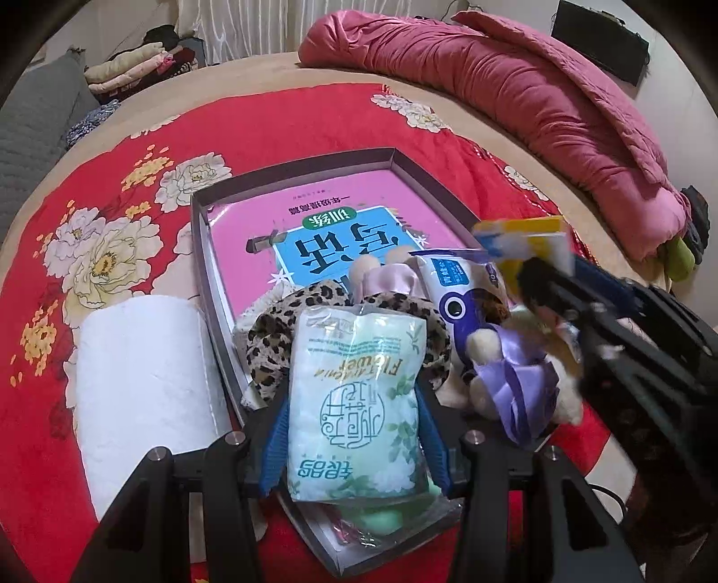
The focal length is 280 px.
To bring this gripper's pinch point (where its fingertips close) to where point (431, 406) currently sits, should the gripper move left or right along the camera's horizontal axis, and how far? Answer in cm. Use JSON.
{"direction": "right", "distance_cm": 2.7}

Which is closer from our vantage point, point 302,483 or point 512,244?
point 302,483

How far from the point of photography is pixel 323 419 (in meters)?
0.091

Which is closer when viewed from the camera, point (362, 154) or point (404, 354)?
point (404, 354)

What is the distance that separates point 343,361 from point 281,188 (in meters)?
0.216

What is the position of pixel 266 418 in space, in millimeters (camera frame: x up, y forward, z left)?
(-36, 86, 31)

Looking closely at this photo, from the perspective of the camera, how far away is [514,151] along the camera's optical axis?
1.372 feet

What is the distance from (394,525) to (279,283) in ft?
0.558

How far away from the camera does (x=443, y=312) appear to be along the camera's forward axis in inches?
5.56

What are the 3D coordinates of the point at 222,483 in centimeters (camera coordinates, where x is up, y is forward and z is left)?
(-4.5, 5.6, 3.5)

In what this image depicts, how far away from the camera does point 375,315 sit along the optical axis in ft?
0.360

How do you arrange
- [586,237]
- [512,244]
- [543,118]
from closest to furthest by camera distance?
[512,244], [586,237], [543,118]

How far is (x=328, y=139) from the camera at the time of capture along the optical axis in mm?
334

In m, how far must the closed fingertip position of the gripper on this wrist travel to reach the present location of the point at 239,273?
0.129

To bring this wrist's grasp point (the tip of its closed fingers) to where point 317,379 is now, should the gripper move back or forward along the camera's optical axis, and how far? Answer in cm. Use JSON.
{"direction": "back", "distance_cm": 3.3}

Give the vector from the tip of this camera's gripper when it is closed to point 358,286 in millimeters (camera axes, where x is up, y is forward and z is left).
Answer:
(51, 36, -2)

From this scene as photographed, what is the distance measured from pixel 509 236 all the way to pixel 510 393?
2.86 inches

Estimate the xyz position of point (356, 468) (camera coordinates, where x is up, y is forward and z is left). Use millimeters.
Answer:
(-52, 82, 0)

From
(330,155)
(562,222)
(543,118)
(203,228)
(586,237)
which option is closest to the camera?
(562,222)

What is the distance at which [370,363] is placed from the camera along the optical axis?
10.1cm

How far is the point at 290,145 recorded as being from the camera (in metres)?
0.320

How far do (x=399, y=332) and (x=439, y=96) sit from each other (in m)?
0.804

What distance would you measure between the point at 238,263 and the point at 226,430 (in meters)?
0.134

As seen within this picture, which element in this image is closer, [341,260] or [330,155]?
[341,260]

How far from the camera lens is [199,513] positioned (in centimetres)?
7.2

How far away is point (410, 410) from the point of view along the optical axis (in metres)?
0.095

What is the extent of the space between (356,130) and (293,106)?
0.155 metres
